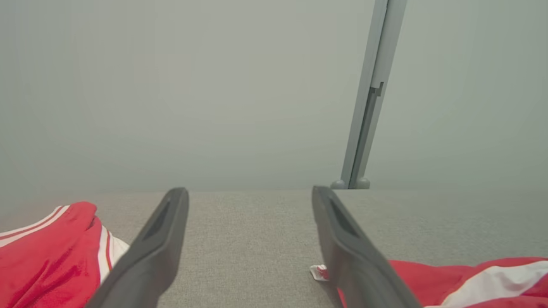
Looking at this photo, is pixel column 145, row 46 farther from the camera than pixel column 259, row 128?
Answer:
Nope.
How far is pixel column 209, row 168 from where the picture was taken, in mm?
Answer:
764 millimeters.
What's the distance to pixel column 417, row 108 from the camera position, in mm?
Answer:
815 millimeters.
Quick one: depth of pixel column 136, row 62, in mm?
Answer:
639 millimeters.
